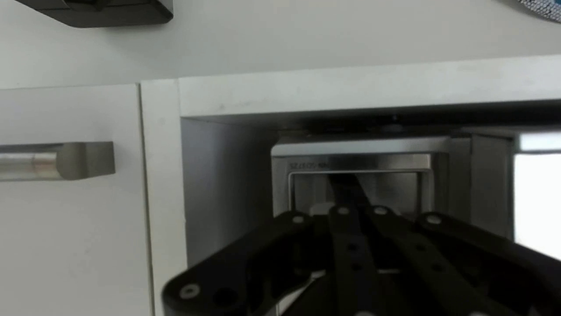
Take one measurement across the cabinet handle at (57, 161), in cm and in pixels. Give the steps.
Real span: about 1.5 cm
Edge pixels: (57, 143), (57, 180)
Span in pixels = 180 - 143 = 37 px
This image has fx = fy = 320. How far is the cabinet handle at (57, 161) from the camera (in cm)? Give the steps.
Depth = focal length * real span / span in pixels = 320 * 1.5 / 37 = 13.0 cm
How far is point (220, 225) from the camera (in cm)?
21.2
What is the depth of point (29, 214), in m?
0.167
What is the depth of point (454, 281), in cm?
8.1
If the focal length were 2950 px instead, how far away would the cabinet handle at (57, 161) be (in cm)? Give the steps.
Depth = focal length * real span / span in pixels = 2950 * 1.5 / 37 = 119.6 cm
